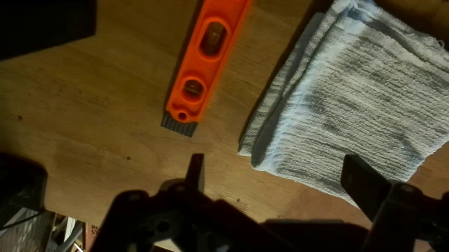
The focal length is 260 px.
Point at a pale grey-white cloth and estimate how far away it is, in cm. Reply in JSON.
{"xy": [356, 99], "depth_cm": 27.3}
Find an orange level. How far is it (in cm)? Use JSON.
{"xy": [222, 15], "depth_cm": 24.1}
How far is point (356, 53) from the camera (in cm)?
24.8
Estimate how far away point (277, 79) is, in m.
0.27
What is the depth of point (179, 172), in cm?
34.6
